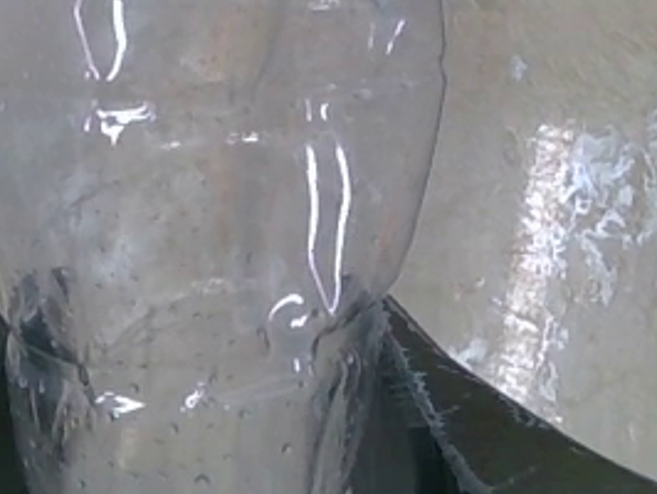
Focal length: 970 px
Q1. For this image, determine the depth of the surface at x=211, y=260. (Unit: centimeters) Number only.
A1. 8.9

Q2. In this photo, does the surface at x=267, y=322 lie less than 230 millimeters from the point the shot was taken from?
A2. Yes

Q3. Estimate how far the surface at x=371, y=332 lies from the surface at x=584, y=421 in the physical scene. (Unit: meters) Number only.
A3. 0.219

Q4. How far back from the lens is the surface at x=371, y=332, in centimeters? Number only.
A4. 11.4

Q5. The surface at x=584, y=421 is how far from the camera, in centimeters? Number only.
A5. 31.5

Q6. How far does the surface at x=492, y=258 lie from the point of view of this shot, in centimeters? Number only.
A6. 32.6

